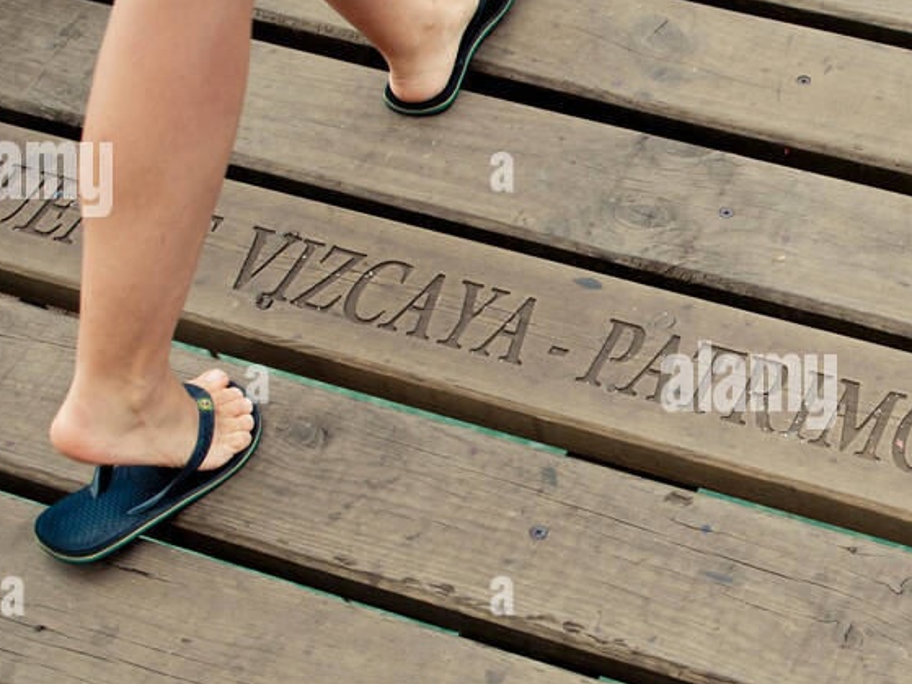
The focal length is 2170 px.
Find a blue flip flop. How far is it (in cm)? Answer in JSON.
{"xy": [139, 495], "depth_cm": 198.0}
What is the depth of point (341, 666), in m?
1.931
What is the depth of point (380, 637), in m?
1.947
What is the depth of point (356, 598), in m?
2.005
